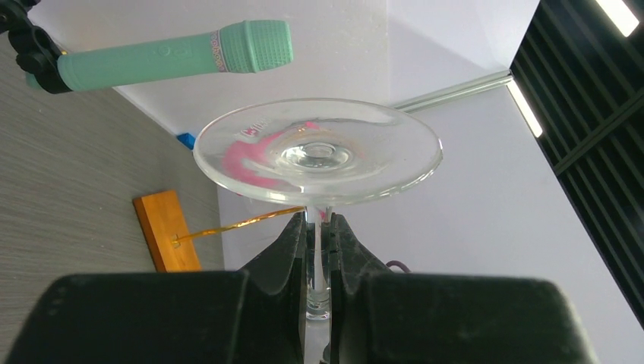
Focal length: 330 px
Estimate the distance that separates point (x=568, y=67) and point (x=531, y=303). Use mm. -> About 2612mm, straight-line.
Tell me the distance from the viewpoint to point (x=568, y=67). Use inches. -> Depth: 79.8in.
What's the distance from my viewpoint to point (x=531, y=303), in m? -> The depth is 0.032m.
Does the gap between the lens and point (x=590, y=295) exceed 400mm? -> yep
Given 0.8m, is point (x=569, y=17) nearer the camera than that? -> nope
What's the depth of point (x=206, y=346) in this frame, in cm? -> Point (x=206, y=346) sits about 3.1cm away.
